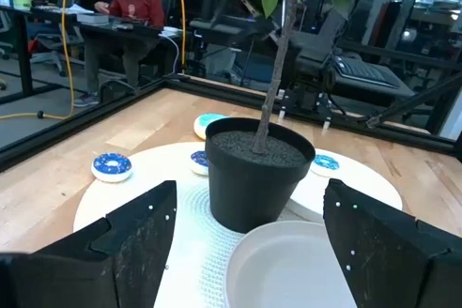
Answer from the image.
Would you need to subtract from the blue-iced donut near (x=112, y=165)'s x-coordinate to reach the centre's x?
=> No.
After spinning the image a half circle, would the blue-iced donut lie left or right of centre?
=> Right.
